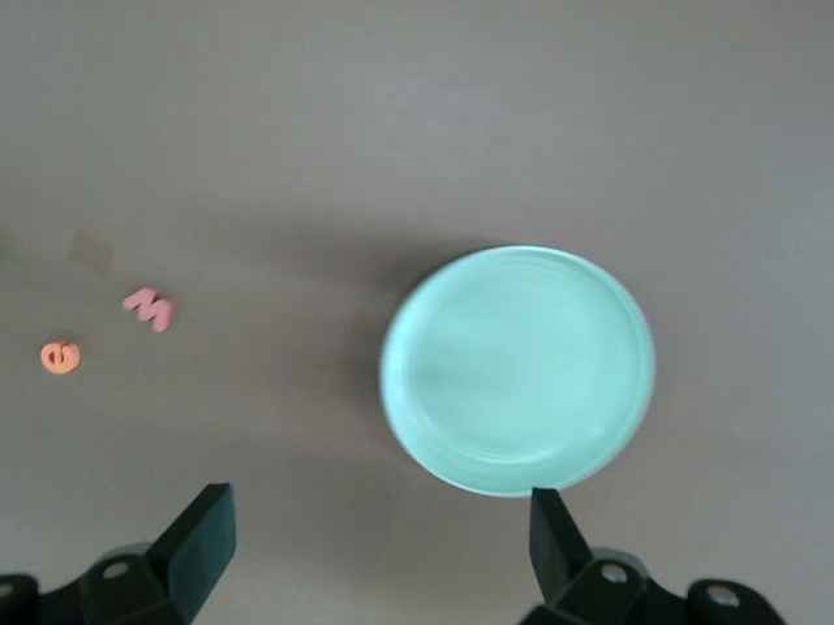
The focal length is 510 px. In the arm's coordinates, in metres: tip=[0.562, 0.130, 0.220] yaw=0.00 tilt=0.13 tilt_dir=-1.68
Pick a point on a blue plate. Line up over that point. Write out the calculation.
Blue plate: at (516, 367)
Where the gripper would land: (406, 329)
Offset right in the picture ≈ 0.083 m
Offset up in the picture ≈ -0.037 m
Picture right, in the arm's axes = (cos(yaw), sin(yaw)) = (cos(0.00), sin(0.00)) = (1.000, 0.000)
Picture up, in the arm's axes = (-sin(yaw), cos(yaw)) = (0.000, 1.000)
Move = offset right × picture right + offset up × picture up = 0.083 × (1.000, 0.000) + (-0.037) × (0.000, 1.000) = (0.083, -0.037) m
Target = tip + move = (0.562, 0.130) + (0.083, -0.037) = (0.645, 0.093) m
Distance to move = √(0.083² + (-0.037)²) = 0.091 m
Lined up before moving (within 0.02 m)? 0.091 ≥ 0.02, so no
